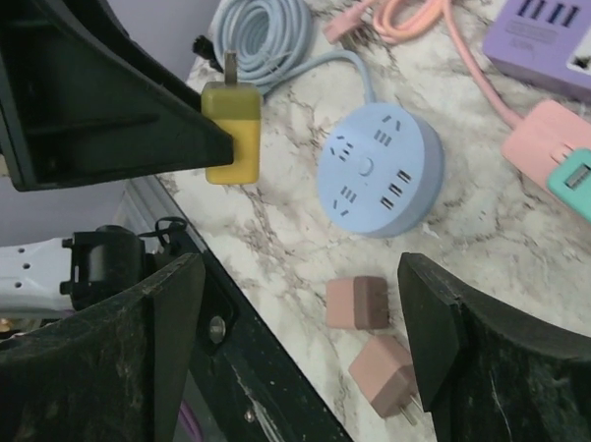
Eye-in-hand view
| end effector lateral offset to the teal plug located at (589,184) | Right by 13 cm. |
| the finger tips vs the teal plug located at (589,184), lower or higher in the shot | Lower. |
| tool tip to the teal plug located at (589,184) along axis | 5 cm. |
